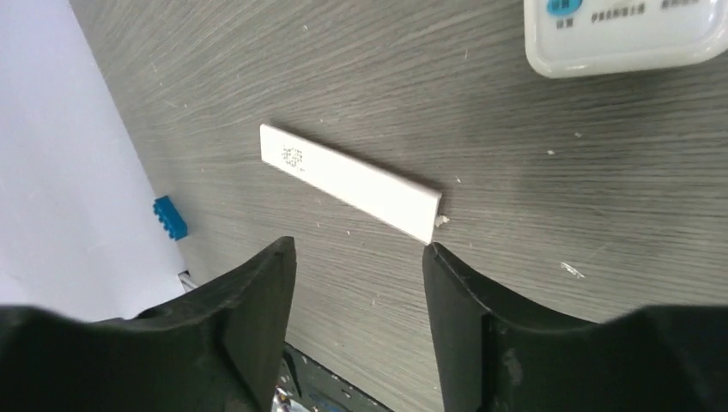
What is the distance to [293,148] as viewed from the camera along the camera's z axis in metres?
0.252

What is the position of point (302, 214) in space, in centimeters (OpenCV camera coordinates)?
(-5.1, 0.6, 29.7)

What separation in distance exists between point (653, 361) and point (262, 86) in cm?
27.1

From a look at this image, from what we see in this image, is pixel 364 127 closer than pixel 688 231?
No

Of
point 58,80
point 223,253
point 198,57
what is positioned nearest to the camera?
point 198,57

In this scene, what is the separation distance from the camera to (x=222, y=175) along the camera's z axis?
0.382 metres

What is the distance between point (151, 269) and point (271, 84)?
1.984ft

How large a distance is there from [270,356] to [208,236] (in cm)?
43.2

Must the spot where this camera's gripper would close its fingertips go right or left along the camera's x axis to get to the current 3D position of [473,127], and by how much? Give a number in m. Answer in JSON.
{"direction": "right", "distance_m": 0.050}

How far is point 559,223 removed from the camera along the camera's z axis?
15.1 centimetres

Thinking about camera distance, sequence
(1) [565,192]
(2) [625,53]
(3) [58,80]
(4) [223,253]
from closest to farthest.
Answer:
(2) [625,53], (1) [565,192], (4) [223,253], (3) [58,80]

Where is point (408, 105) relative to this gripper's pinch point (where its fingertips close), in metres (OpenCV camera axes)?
(0.024, -0.067, 0.032)

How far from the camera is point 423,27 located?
159mm

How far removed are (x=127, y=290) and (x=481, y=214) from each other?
2.385 feet

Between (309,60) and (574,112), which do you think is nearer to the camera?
(574,112)

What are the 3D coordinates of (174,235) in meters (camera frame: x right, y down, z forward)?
(-0.290, 0.043, 0.560)

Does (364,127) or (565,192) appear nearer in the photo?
(565,192)

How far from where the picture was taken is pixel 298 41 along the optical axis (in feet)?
0.720

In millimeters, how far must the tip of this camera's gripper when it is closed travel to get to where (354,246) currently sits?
113

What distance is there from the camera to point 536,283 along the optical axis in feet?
0.556

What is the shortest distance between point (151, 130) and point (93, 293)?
354 millimetres

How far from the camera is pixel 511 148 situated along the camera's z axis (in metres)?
0.153

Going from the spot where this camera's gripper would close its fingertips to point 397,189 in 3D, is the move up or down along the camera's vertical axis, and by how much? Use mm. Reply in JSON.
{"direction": "up", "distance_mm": 27}

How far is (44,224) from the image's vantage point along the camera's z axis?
0.591 m

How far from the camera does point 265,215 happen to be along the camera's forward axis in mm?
346

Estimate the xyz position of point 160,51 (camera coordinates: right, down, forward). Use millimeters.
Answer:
(-207, -157, 370)

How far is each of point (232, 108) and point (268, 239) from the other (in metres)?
0.127
